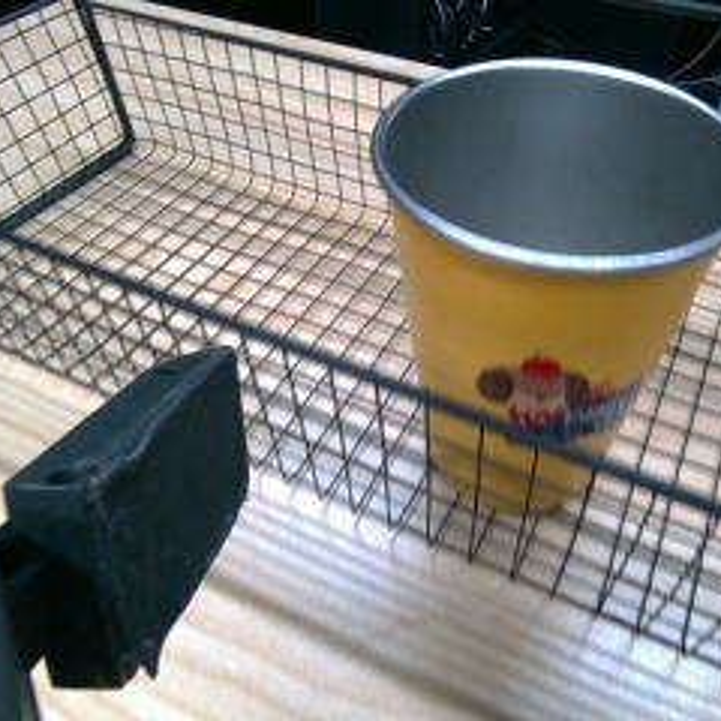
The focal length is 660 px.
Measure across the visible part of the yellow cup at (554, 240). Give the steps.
Physical size ≈ 7.3 cm
Edge pixels: (373, 150), (685, 306)
Apparent size = √((685 − 373)² + (306 − 150)²) = 349 px
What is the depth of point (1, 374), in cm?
24.8
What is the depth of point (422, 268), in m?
0.14
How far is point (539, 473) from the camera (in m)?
0.18
